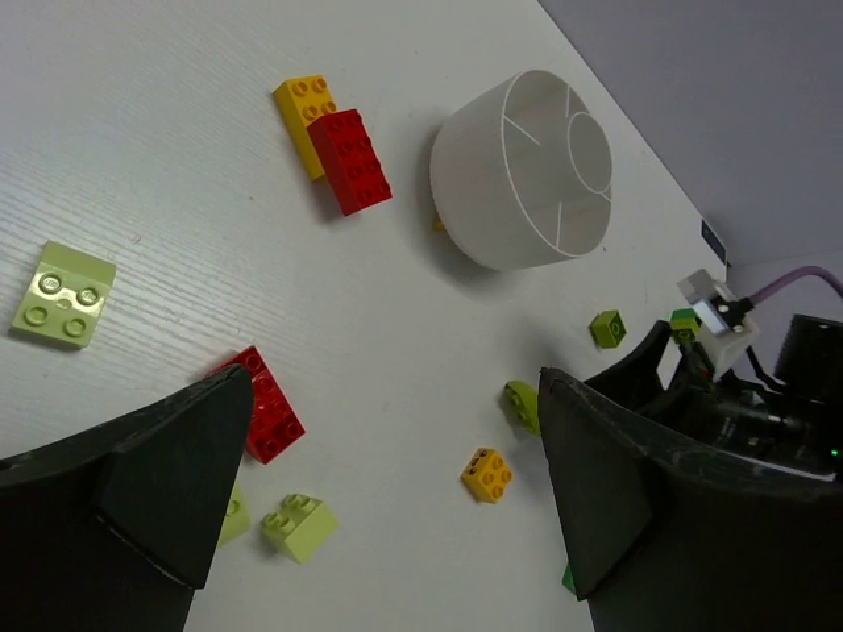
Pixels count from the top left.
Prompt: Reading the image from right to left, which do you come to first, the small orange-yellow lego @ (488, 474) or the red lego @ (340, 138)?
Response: The small orange-yellow lego.

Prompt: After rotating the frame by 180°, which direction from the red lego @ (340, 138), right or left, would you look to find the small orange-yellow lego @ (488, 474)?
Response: Left.

